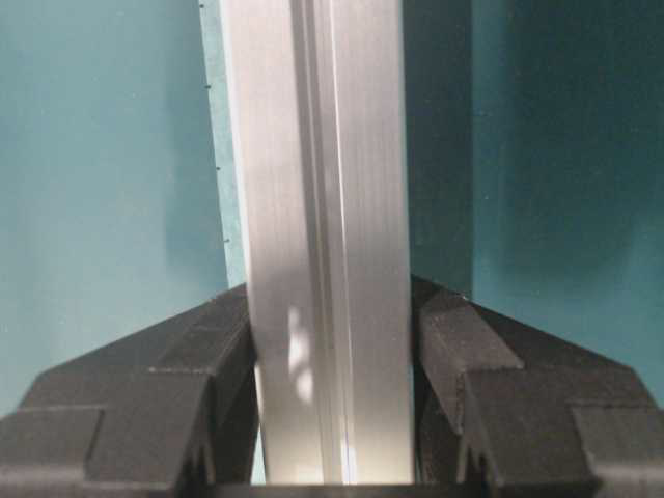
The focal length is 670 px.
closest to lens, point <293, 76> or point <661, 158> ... point <293, 76>
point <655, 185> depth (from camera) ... 162 mm
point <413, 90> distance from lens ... 157 mm
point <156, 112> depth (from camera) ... 162 mm
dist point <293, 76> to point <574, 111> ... 81 mm
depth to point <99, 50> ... 158 mm
